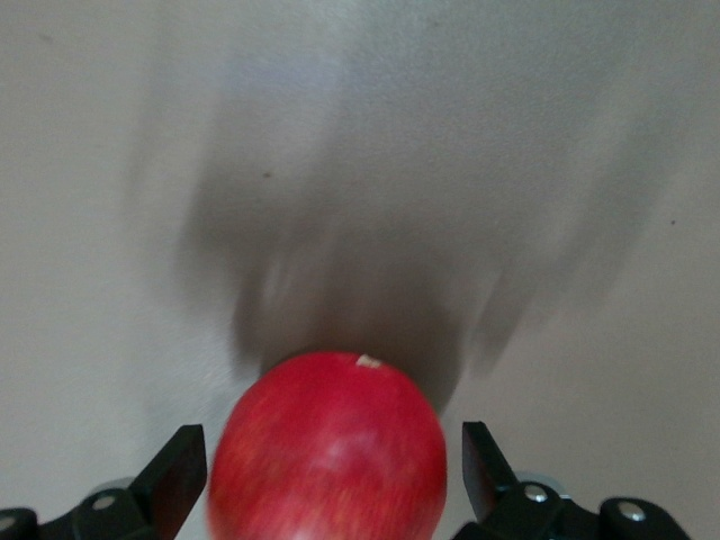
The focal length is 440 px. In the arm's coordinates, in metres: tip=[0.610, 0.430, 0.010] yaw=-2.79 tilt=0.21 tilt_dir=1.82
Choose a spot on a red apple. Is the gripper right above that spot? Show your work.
Red apple: pixel (331, 452)
Going straight down, the gripper lands at: (335, 421)
Error right in the picture ≈ 0.003 m
Error up in the picture ≈ 0.030 m (measured in the arm's xy plane; from this camera angle, the point appears below the landing spot)
Picture right, in the arm's axes = (cos(yaw), sin(yaw)) = (cos(-2.79), sin(-2.79)) = (-0.939, -0.344)
Picture up, in the arm's axes = (-sin(yaw), cos(yaw)) = (0.344, -0.939)
Move = error right · picture right + error up · picture up = 0.003 · (-0.939, -0.344) + 0.030 · (0.344, -0.939) = (0.008, -0.029) m
Goal = tip + move = (0.610, 0.430) + (0.008, -0.029) = (0.618, 0.401) m
Length of the move = √(0.008² + (-0.029)²) = 0.030 m
Lined up (within 0.02 m)? 0.030 ≥ 0.02, so no
